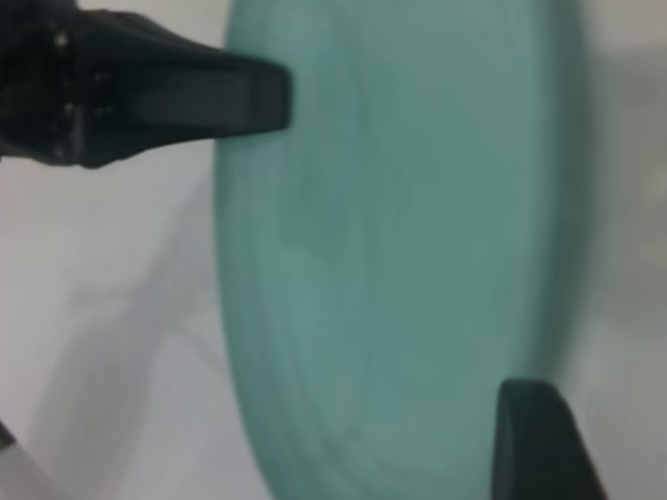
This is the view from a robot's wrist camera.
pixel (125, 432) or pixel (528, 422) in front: pixel (528, 422)
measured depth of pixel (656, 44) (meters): 0.358
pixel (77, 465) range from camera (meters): 0.575
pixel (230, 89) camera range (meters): 0.295
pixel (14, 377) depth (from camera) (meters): 0.672
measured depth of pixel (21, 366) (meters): 0.668
